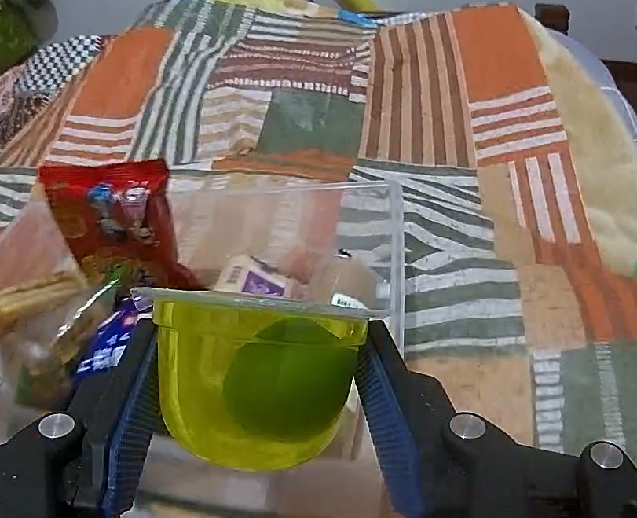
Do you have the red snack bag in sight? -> yes
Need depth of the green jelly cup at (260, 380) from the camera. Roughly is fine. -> around 110 millimeters
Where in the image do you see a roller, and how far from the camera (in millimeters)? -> no roller in view
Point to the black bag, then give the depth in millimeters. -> not in this picture
